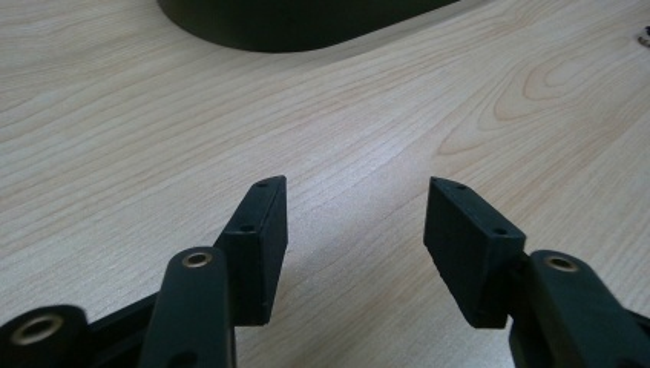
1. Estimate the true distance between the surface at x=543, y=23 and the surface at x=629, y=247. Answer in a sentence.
It comes to 6.8 in.
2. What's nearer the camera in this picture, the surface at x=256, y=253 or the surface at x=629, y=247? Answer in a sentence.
Pretty sure it's the surface at x=256, y=253.
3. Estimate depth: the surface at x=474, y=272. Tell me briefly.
2.9 in from the camera.
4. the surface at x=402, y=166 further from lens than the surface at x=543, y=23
No
